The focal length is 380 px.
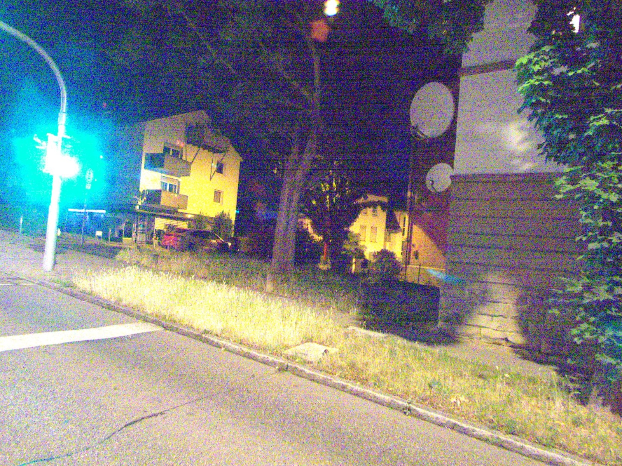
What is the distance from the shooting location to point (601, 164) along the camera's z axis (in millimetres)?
4099

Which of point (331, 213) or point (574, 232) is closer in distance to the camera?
point (574, 232)

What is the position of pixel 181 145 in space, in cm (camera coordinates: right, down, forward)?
(-1090, -707, 3243)

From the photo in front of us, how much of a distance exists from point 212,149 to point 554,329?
31466 mm

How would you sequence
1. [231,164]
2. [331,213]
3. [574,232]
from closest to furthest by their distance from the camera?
[574,232] < [331,213] < [231,164]

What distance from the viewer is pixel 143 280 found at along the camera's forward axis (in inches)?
305

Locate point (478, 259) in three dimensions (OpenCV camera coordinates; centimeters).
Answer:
(307, 48, 703)

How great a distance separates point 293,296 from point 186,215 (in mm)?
26121

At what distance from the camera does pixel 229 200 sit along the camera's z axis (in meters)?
37.5

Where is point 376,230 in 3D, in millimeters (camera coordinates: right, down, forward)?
(7288, -209, 42313)

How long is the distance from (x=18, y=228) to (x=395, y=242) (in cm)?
3453

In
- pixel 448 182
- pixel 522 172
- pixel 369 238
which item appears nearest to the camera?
pixel 522 172

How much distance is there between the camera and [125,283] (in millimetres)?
7164

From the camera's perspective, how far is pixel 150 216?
31.2m

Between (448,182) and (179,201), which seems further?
(179,201)

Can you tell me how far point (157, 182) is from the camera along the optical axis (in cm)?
3054

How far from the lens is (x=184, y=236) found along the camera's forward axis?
21.6 m

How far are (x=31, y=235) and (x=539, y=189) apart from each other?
77.7 ft

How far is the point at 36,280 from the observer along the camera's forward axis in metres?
8.21

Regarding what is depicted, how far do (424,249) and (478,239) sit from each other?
575 inches

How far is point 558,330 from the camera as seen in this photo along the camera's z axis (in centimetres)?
627

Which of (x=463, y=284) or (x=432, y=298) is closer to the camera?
(x=463, y=284)

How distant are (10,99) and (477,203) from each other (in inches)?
1058
